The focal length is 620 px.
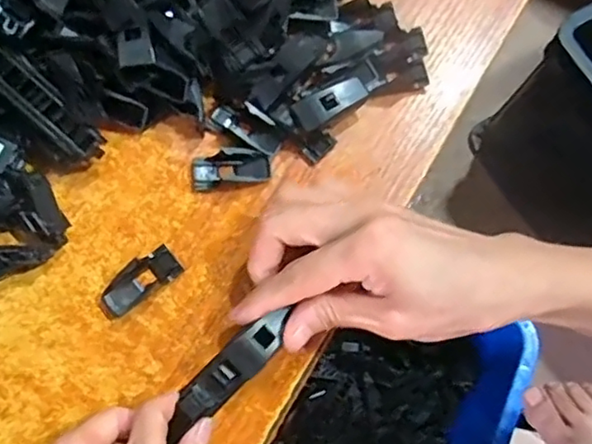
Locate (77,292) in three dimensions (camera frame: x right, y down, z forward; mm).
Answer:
(-112, 36, 311)

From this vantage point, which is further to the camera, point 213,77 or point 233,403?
point 213,77

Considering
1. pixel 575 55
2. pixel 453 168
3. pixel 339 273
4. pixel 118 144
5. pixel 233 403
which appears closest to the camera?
pixel 339 273

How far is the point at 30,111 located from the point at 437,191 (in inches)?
29.55

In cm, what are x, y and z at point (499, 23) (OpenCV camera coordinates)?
(11.8, -11.6, 36.4)

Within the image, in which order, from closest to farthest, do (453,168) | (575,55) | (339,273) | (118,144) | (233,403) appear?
(339,273)
(233,403)
(118,144)
(575,55)
(453,168)

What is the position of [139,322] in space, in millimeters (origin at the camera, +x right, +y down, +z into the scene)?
(-79, 51, 309)

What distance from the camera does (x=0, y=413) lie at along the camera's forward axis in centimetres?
29.3

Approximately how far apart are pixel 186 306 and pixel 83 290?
53 millimetres

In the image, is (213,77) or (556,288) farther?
(213,77)

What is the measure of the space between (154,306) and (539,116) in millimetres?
653

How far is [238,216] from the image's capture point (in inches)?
12.87

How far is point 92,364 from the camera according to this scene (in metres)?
0.302

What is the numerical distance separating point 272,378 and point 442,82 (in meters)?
0.188

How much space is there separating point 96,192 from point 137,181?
0.074ft

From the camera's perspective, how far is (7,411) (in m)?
0.293

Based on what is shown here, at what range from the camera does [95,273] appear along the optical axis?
315 millimetres

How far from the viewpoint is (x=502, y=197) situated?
0.954 m

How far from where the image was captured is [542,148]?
2.716ft

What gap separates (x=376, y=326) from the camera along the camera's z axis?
27.7 centimetres

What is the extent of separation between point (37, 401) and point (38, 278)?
0.201 ft

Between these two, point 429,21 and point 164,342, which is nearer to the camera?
point 164,342

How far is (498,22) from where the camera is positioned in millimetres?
365
